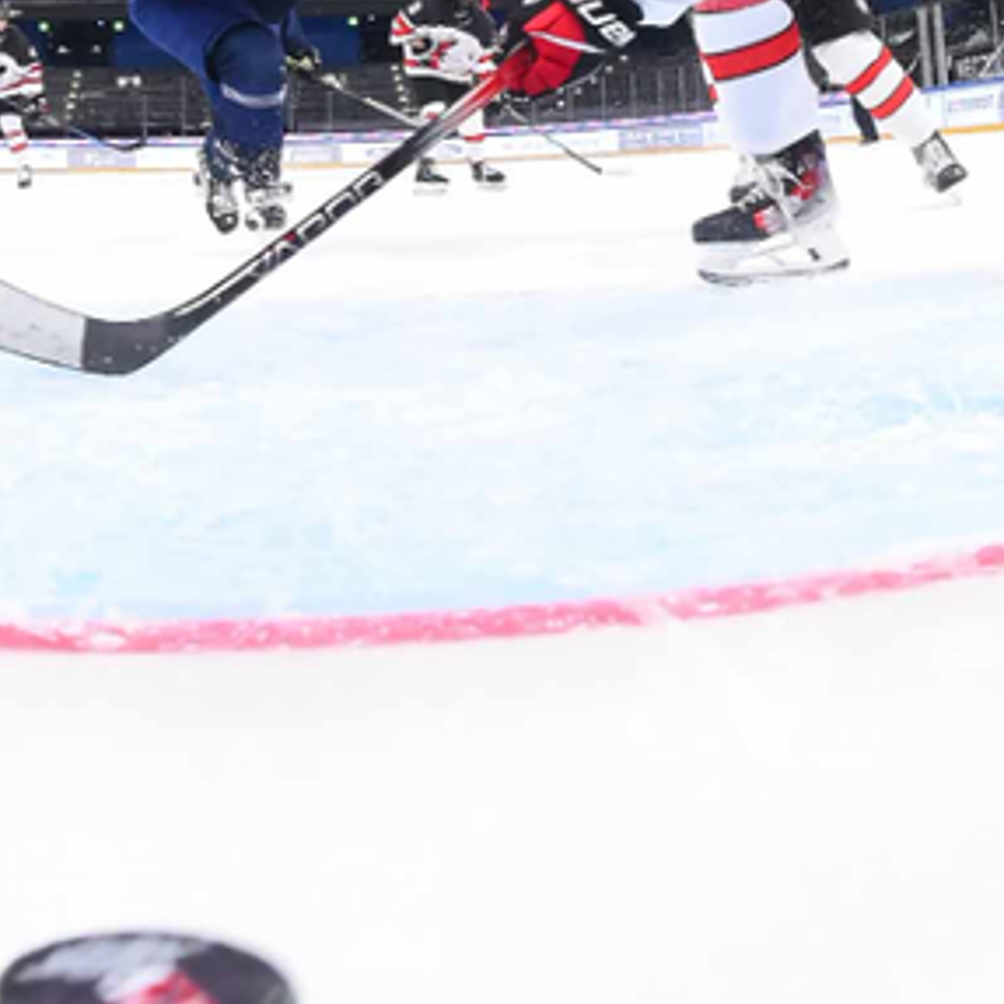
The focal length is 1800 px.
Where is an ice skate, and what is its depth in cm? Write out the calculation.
Location: (778, 222)
Opposite edges: (708, 281), (830, 176)
Span in the image = √((830 - 708)² + (281 - 176)²) = 161 px
Actual span ≈ 29.8 cm
Distance = focal length · actual span / span in the image = 1800 · 29.8 / 161 = 333.2 cm
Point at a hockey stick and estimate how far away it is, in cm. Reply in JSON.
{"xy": [152, 334], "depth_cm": 222.6}
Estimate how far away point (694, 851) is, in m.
1.03
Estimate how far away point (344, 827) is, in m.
1.05
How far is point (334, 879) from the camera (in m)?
1.02
